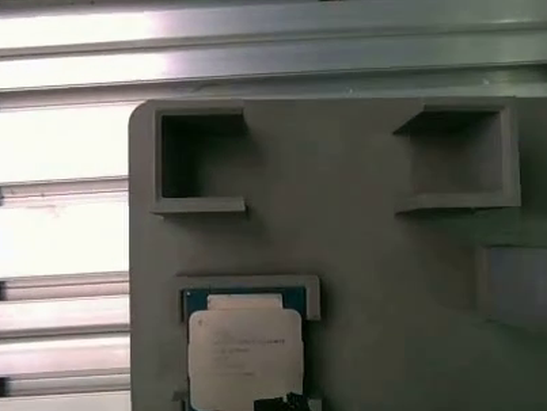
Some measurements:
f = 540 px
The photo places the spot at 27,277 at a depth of 219 mm.
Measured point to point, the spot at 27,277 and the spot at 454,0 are 216 mm apart.
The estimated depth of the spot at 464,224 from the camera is 223 mm.
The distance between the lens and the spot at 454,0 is 235 mm.
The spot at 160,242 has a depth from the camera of 216 mm.
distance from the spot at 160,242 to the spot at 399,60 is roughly 126 mm
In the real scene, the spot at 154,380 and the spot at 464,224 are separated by 141 mm, point to point.
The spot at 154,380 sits 213 mm from the camera.
